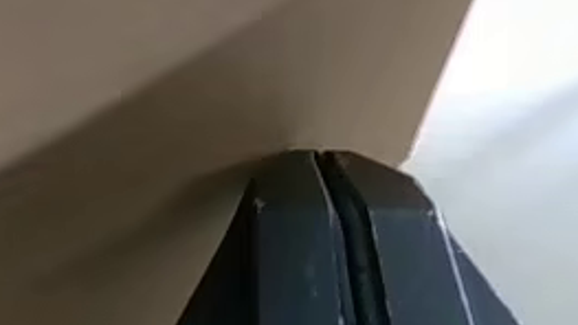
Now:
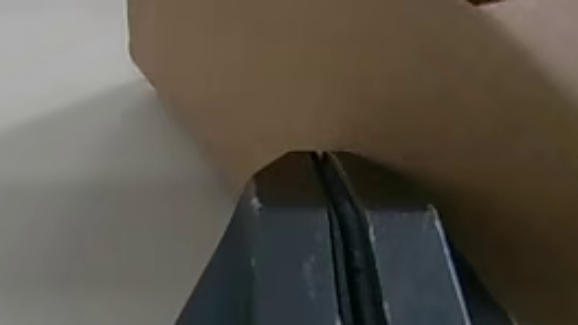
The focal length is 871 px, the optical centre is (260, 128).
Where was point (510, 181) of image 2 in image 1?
out of view
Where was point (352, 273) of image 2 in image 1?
on the gripper
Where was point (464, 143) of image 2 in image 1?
out of view
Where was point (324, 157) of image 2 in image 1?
on the gripper
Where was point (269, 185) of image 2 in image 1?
on the gripper
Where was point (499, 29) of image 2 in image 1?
out of view
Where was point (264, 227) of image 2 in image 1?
on the gripper
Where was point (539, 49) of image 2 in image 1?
out of view
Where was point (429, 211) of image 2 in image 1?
on the gripper
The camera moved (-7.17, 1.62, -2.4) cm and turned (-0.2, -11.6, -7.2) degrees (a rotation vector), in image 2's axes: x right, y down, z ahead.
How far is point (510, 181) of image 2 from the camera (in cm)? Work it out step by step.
Same point in image 1: out of view, so can't triangulate
Depth ≈ 8.1 cm
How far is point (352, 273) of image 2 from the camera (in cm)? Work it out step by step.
Same point in image 1: it moves with the camera, so can't triangulate
Depth ≈ 6.8 cm
